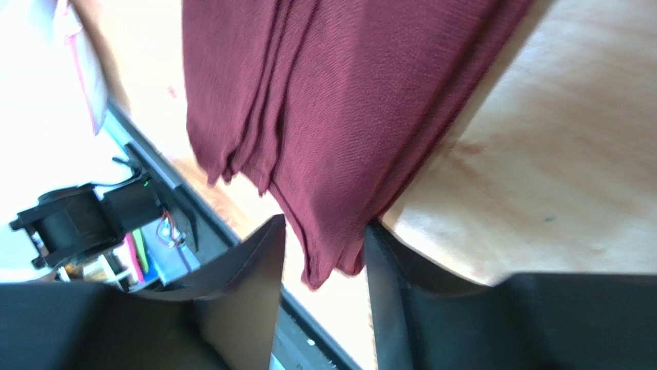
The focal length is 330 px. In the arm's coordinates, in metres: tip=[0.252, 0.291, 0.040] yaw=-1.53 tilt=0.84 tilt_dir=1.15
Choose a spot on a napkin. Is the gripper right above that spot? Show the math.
Napkin: at (347, 92)
Going straight down, the gripper lands at: (343, 209)
Offset right in the image ≈ -0.003 m
Offset up in the image ≈ 0.054 m
Image right, in the arm's axes = (cos(yaw), sin(yaw)) = (cos(-1.53), sin(-1.53)) = (0.041, -0.999)
Image up, in the arm's axes = (-sin(yaw), cos(yaw)) = (0.999, 0.041)
Move = offset right × image right + offset up × image up = -0.003 × (0.041, -0.999) + 0.054 × (0.999, 0.041) = (0.054, 0.005) m
Target = tip + move = (0.252, 0.291) + (0.054, 0.005) = (0.306, 0.296) m
Length of the move = √(0.054² + 0.005²) = 0.054 m
Lined up (within 0.02 m)? 0.054 ≥ 0.02, so no
